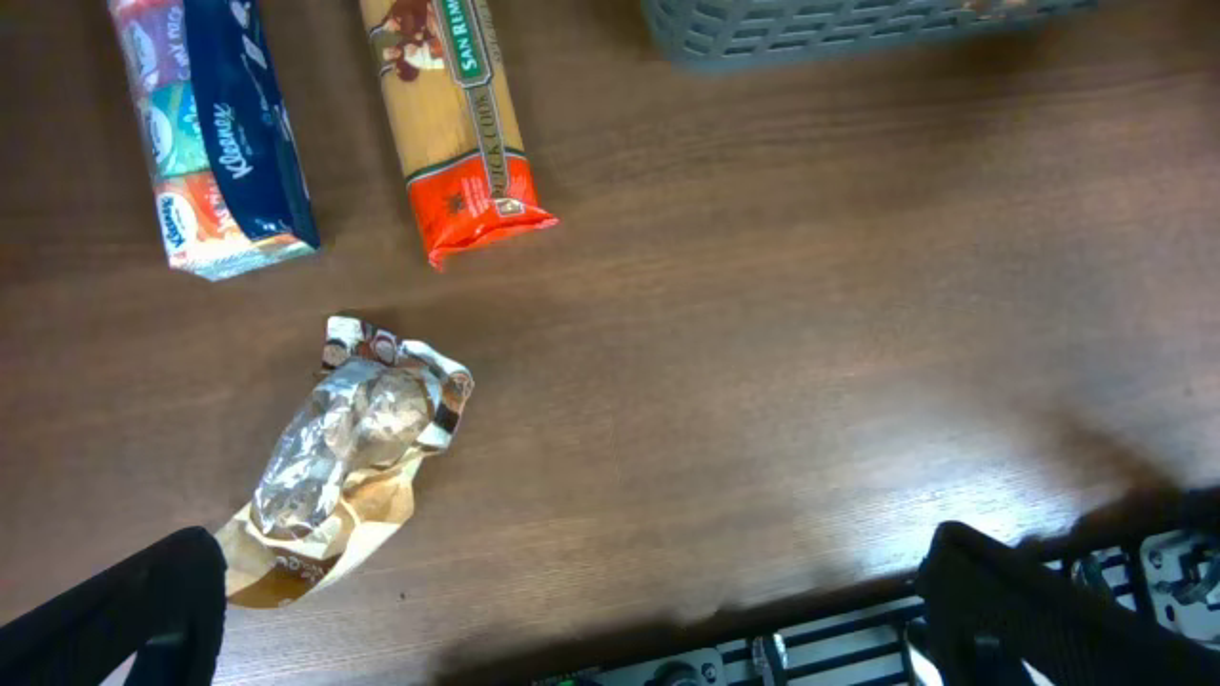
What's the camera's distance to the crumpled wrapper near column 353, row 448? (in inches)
Maybe 14.3 in.
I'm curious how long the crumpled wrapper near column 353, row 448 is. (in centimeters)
close to 18.1 cm
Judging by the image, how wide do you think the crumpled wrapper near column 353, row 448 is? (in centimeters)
My estimate is 9.1 cm.
